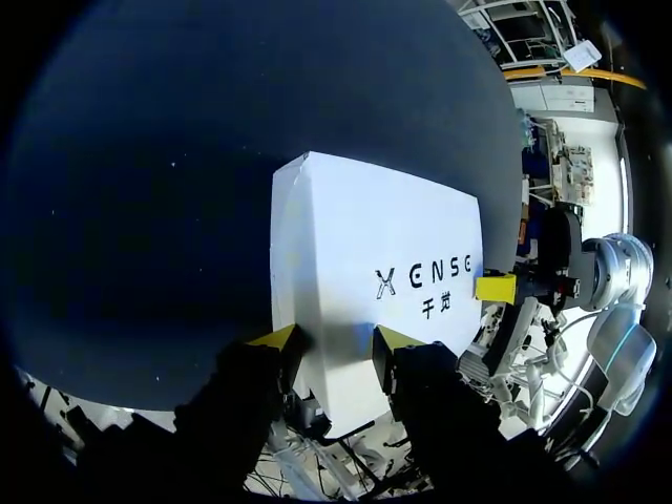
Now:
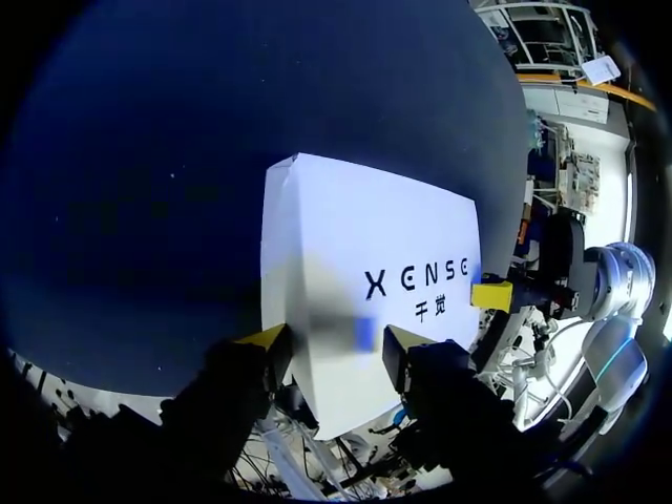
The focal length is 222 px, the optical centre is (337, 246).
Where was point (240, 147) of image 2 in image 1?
[246, 148]
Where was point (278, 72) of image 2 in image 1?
[279, 77]
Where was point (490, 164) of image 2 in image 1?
[487, 161]
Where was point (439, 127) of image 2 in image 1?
[435, 127]
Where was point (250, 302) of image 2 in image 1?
[261, 310]
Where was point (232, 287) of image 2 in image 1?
[241, 293]
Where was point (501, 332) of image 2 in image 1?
[510, 334]
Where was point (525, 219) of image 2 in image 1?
[524, 219]
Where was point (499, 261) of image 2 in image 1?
[501, 258]
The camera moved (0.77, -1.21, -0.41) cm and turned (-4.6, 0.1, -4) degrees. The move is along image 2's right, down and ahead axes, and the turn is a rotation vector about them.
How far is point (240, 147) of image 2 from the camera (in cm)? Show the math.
In image 1: (246, 148)
Lens distortion: too large to triangulate
Depth by eye ≈ 11.4 cm
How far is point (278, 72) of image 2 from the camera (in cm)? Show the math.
In image 1: (279, 77)
Lens distortion: too large to triangulate
Depth by eye ≈ 10.8 cm
